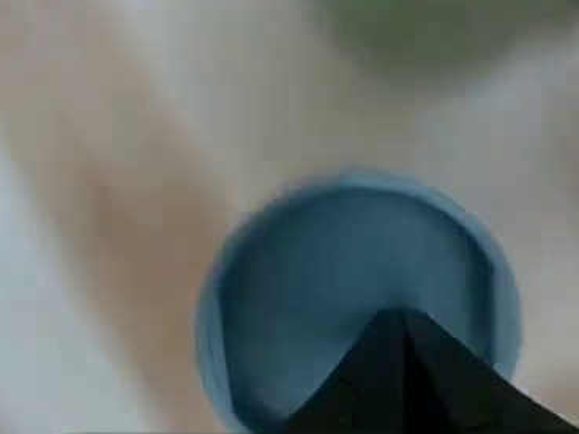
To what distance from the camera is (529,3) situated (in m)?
0.116

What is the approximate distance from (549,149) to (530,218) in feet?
0.059

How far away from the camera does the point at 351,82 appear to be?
12.0 cm

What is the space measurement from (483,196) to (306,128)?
0.047 meters

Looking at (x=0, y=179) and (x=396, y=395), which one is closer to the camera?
(x=396, y=395)

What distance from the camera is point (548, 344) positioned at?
0.131 meters

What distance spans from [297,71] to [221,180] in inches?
1.21

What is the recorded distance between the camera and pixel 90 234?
12.6 cm

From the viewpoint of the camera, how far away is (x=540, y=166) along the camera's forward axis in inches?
4.85

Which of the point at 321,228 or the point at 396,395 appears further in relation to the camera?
the point at 321,228

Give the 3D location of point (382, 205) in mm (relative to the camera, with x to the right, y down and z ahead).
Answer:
(21, -2, 112)

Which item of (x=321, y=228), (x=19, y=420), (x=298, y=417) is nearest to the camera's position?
(x=298, y=417)

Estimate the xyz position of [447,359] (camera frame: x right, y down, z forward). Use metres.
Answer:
(0.025, 0.022, 0.077)

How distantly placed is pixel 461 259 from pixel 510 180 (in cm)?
2.6

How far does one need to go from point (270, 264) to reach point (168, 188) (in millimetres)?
31

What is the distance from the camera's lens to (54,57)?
119 mm

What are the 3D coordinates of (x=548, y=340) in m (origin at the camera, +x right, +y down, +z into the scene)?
(0.071, 0.034, 0.131)

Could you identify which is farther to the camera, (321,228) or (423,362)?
(321,228)

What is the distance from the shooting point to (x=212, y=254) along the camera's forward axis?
0.414 feet

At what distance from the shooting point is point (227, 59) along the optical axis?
0.391 feet

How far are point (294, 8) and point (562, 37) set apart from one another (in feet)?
0.210

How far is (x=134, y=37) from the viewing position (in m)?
0.119

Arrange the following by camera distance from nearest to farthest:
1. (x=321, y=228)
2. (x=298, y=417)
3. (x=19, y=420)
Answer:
1. (x=298, y=417)
2. (x=321, y=228)
3. (x=19, y=420)
